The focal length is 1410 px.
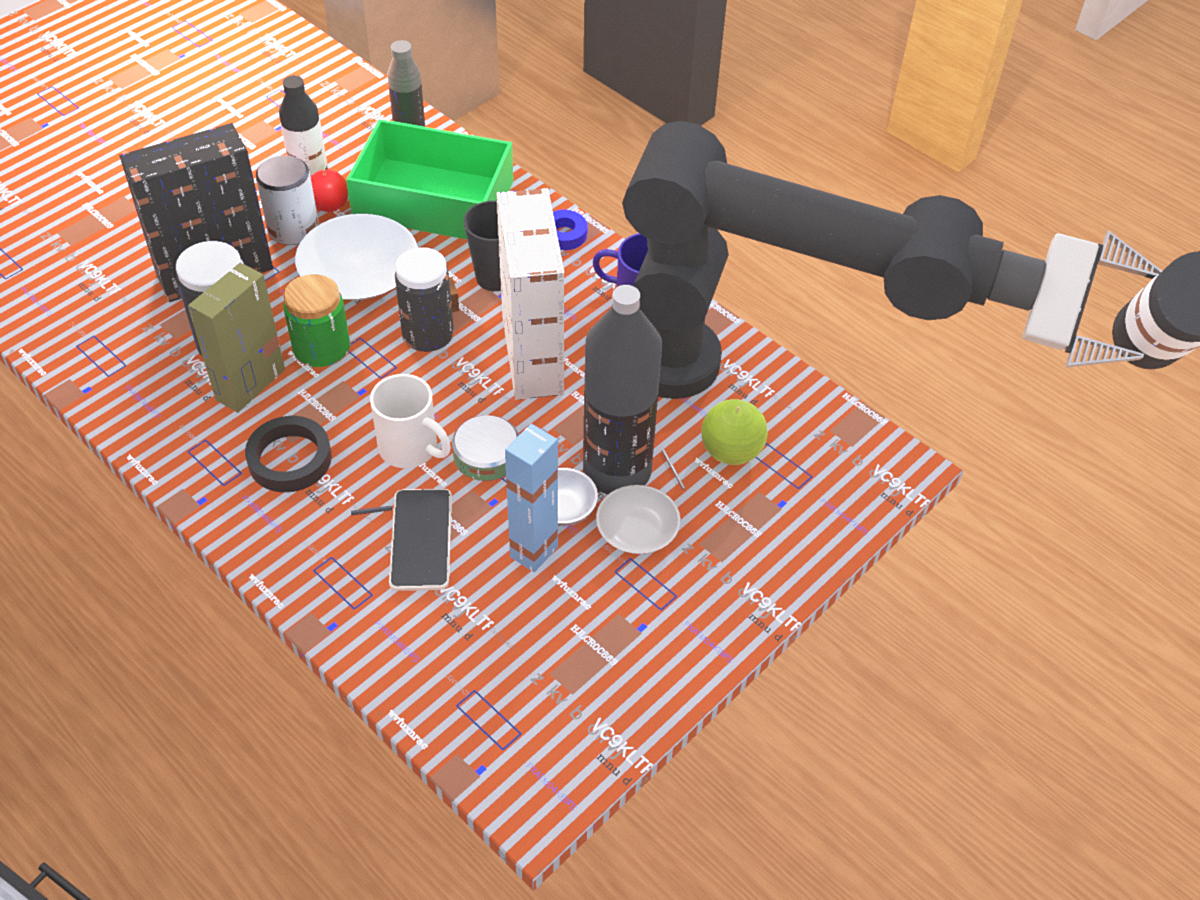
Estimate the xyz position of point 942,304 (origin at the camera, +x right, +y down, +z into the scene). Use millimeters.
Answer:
(393, -167, 1620)

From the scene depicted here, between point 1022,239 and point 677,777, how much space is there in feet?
5.392

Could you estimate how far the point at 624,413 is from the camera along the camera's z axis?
1.640 m

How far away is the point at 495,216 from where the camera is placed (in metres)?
1.956

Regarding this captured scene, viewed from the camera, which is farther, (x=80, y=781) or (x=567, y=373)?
(x=80, y=781)

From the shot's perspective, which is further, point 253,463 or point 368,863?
point 368,863

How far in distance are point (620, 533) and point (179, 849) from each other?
3.738 ft

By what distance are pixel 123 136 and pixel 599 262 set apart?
797 millimetres

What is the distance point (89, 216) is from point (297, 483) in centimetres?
61.8

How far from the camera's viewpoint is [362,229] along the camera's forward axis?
79.88 inches

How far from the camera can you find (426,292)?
1.817 metres

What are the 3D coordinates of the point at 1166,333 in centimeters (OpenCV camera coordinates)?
(59.4, -12.2, 147.9)

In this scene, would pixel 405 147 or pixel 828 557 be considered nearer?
pixel 828 557

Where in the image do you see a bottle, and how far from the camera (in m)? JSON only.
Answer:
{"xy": [1163, 316], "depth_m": 1.448}

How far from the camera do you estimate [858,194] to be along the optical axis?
3453 millimetres

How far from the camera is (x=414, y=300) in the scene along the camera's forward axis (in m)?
1.825

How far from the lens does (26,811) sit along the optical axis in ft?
7.930

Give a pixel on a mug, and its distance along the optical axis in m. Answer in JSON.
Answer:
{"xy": [410, 433], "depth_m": 1.734}

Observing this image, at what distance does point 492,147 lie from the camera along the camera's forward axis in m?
2.082
